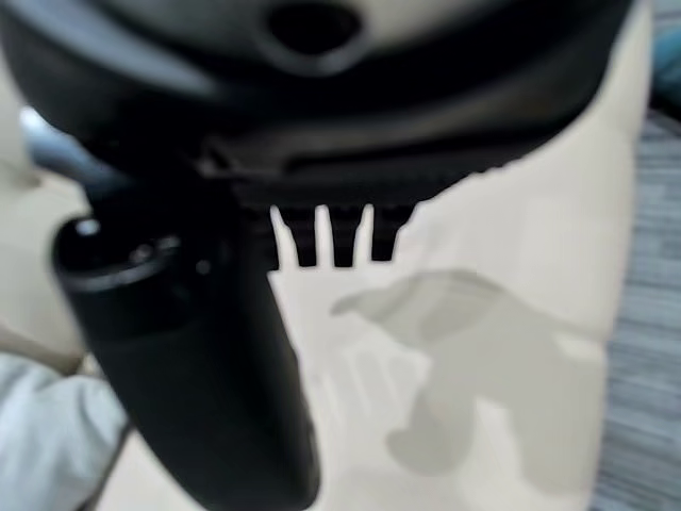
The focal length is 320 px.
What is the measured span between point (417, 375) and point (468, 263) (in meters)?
0.091

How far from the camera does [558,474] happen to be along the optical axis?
18.5 centimetres

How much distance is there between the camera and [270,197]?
2.87 inches

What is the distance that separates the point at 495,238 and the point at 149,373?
0.772 feet

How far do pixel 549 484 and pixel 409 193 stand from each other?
208mm

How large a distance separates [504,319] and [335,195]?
187mm

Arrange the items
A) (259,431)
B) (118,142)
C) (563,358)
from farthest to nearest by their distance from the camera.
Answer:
1. (563,358)
2. (259,431)
3. (118,142)

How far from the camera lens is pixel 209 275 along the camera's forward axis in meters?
0.065

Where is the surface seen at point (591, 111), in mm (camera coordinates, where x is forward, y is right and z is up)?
(247, 195, 120)

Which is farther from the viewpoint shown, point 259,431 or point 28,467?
point 28,467

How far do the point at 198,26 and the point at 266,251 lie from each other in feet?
0.277

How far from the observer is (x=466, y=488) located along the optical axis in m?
0.191

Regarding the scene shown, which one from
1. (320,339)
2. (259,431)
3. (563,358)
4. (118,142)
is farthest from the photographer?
(320,339)

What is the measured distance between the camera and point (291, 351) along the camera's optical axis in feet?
0.312

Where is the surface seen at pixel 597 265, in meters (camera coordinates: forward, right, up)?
(0.213, 0.171, 0.001)

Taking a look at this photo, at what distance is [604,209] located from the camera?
0.728ft

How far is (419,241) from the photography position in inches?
10.55

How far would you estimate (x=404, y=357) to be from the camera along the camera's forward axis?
23.7 centimetres

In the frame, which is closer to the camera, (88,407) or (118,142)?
(118,142)

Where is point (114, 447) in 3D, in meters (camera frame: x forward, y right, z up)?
(0.328, -0.231, -0.186)

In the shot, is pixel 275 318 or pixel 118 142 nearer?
pixel 118 142

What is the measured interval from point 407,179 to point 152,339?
61 mm

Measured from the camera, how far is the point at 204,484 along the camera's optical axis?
9.0 cm
